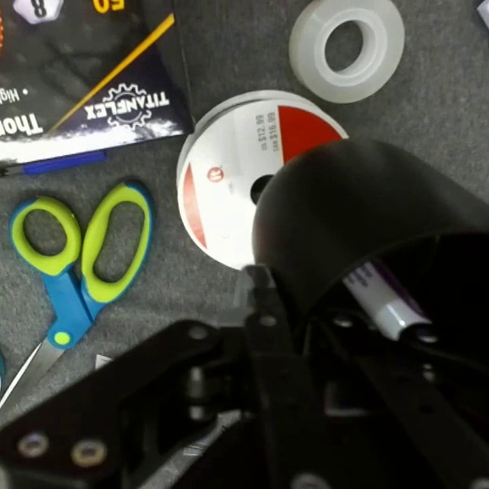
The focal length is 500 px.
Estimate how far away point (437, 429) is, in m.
0.081
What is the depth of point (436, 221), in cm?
13.3
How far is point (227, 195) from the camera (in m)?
0.282
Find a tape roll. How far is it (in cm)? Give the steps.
Location: (345, 85)
Edge pixels: (289, 51), (402, 51)
Size in pixels = 402 - 289 = 113 px
Actual size: about 5.8 cm
Depth = focal length * actual size / size in pixels = 500 * 5.8 / 113 = 25.7 cm
